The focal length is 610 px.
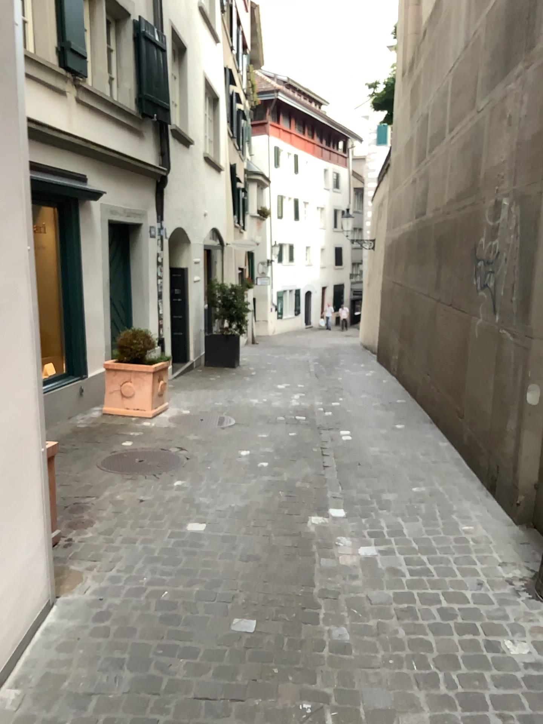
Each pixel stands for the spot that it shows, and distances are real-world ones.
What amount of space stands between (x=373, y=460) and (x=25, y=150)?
11.7 ft

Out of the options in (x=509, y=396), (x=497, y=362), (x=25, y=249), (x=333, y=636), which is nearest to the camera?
(x=25, y=249)

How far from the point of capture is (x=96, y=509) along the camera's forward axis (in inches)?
148

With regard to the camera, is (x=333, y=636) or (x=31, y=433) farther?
(x=333, y=636)

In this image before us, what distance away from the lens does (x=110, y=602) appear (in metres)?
2.73

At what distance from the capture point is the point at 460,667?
2346mm

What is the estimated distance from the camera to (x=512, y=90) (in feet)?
13.0

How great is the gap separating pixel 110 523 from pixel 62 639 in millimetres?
1146

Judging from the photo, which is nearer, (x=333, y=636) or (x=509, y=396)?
(x=333, y=636)

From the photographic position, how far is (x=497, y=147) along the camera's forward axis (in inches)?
167

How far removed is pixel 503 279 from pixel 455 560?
6.36ft

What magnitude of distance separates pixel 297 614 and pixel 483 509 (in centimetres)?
171

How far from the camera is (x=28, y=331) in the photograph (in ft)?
7.61

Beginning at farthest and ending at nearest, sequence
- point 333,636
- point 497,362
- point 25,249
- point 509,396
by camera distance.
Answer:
point 497,362 → point 509,396 → point 333,636 → point 25,249

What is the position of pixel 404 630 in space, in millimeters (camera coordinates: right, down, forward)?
(560, 1150, 2582)

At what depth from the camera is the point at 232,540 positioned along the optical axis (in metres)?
3.41

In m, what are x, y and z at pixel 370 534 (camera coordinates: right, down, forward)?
(0.57, 1.02, 3.53)

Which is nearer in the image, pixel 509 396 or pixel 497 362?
pixel 509 396

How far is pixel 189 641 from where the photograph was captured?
2453 mm

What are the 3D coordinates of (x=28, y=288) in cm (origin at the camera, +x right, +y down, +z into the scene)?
(-93, -27, 232)

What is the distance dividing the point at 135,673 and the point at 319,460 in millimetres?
2821

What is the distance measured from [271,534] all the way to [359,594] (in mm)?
767

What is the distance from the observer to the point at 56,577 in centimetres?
272
